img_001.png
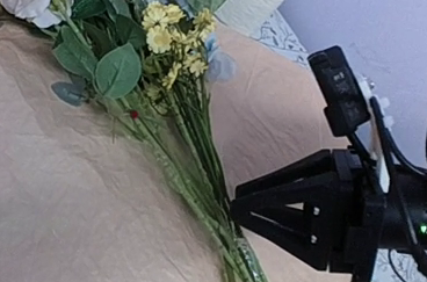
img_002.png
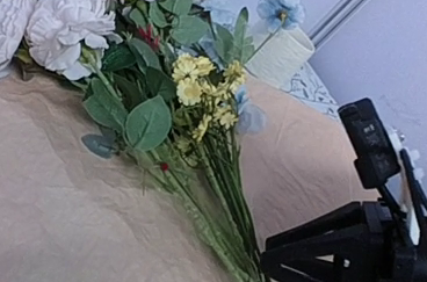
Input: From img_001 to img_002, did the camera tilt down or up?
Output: up
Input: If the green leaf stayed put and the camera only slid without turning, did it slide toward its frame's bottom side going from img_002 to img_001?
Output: yes
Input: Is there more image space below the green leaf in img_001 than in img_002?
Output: yes
